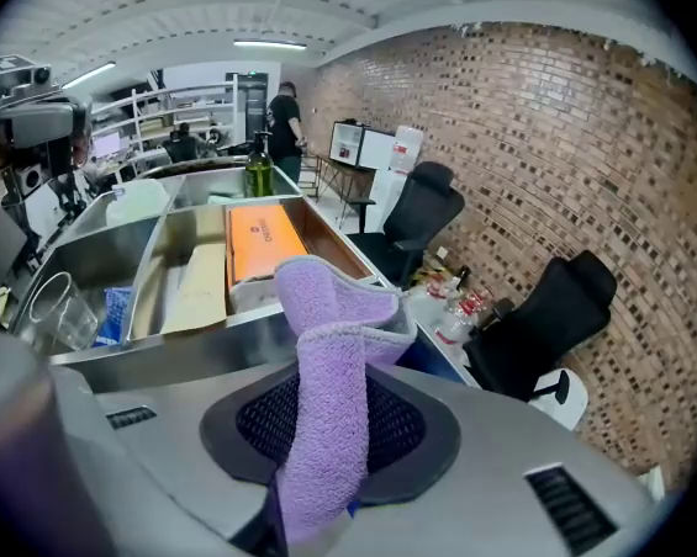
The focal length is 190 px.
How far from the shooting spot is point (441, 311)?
4.644ft

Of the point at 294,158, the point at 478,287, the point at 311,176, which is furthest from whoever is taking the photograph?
the point at 311,176

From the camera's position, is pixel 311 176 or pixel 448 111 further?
pixel 311 176

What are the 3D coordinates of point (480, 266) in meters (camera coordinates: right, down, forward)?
(1.292, -0.100, 1.657)

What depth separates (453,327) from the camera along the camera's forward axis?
1347 millimetres

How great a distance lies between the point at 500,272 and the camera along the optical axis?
58.91 inches

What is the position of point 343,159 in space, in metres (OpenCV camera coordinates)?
(-0.042, -1.843, 2.579)

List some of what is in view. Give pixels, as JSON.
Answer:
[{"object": "cloth", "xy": [334, 306]}]

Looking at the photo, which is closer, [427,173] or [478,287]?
[427,173]

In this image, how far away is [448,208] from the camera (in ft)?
3.85

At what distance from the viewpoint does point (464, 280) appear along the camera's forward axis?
5.594 feet

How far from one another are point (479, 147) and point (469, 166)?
0.21 metres

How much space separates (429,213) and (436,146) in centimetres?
115.1

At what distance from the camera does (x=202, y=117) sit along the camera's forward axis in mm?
3336

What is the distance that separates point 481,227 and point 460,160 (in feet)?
2.28

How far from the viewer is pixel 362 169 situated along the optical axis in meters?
2.53

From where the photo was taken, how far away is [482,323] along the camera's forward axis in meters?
1.24

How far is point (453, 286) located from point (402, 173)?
136.4cm
